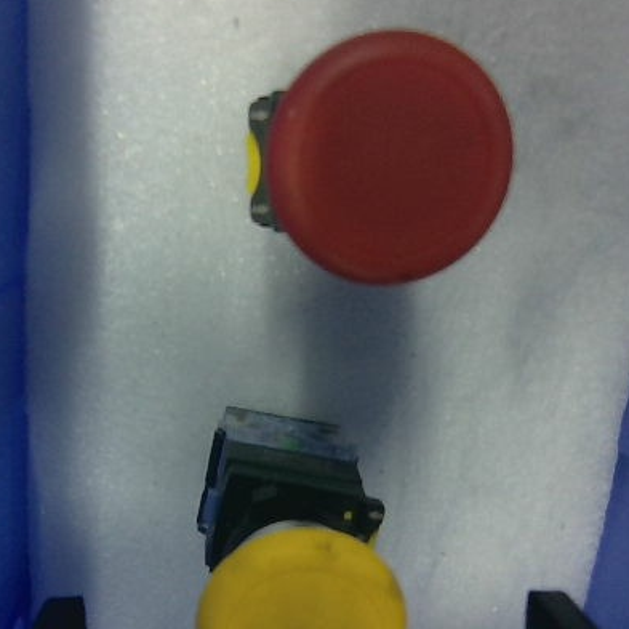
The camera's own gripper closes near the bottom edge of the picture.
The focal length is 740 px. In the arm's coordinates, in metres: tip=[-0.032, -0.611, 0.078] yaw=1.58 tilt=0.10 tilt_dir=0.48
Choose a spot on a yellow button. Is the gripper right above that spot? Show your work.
Yellow button: at (300, 620)
Where the gripper would land: (300, 616)
Gap right in the picture ≈ -0.003 m
Gap up in the picture ≈ 0.016 m
Picture right, in the arm's axes = (cos(yaw), sin(yaw)) = (cos(1.58), sin(1.58)) = (-0.009, 1.000)
Picture up, in the arm's axes = (-sin(yaw), cos(yaw)) = (-1.000, -0.009)
Move = gap right · picture right + gap up · picture up = -0.003 · (-0.009, 1.000) + 0.016 · (-1.000, -0.009) = (-0.016, -0.003) m
Target = tip + move = (-0.032, -0.611) + (-0.016, -0.003) = (-0.048, -0.614) m
Length of the move = √((-0.016)² + (-0.003)²) = 0.016 m
Lined up (within 0.02 m)? 0.016 < 0.02, so yes
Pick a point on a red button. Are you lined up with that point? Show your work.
Red button: at (389, 148)
Where the gripper would land: (300, 616)
Gap right in the picture ≈ 0.011 m
Gap up in the picture ≈ 0.096 m
Picture right, in the arm's axes = (cos(yaw), sin(yaw)) = (cos(1.58), sin(1.58)) = (-0.009, 1.000)
Picture up, in the arm's axes = (-sin(yaw), cos(yaw)) = (-1.000, -0.009)
Move = gap right · picture right + gap up · picture up = 0.011 · (-0.009, 1.000) + 0.096 · (-1.000, -0.009) = (-0.096, 0.010) m
Target = tip + move = (-0.032, -0.611) + (-0.096, 0.010) = (-0.128, -0.601) m
Length of the move = √((-0.096)² + 0.010²) = 0.097 m
Lined up (within 0.02 m)? 0.097 ≥ 0.02, so no
